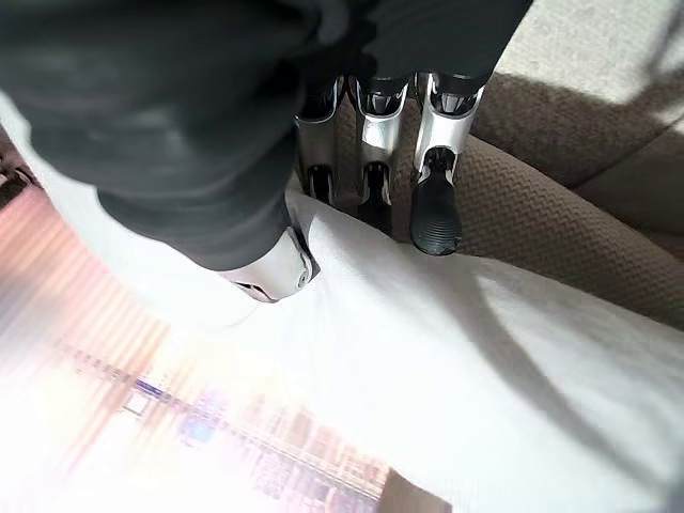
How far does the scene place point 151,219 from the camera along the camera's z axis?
64mm

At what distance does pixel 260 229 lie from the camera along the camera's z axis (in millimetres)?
73

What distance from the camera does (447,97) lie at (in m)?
0.105

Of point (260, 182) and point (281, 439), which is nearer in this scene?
point (260, 182)

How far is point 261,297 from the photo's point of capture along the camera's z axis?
8.9 cm

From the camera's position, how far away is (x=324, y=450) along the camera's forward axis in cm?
92.1

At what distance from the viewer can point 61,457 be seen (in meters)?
0.786

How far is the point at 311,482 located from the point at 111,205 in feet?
3.247

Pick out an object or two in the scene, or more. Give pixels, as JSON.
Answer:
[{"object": "cloth", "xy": [481, 362]}]

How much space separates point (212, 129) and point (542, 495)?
12.6 centimetres

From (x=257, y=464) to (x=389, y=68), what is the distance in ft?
3.208

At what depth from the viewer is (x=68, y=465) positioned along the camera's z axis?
78.5 cm

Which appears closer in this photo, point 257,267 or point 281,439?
point 257,267

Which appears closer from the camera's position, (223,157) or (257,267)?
(223,157)

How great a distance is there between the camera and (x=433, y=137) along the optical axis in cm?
11.4

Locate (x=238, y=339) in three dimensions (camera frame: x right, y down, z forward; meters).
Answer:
(-0.036, 0.028, 0.139)

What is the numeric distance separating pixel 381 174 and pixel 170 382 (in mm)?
938

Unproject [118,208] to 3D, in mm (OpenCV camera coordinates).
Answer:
(-39, -12, 63)
